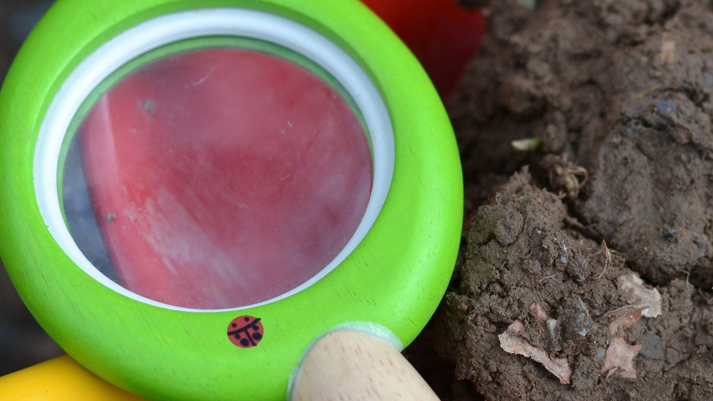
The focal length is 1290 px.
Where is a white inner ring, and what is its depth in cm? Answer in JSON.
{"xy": [192, 29], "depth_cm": 26.4}
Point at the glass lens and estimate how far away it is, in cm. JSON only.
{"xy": [217, 175], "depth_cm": 26.1}
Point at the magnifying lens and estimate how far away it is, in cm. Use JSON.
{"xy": [265, 248], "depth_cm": 25.3}
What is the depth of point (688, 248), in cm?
25.4
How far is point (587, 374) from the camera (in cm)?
24.6
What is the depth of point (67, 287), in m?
0.236
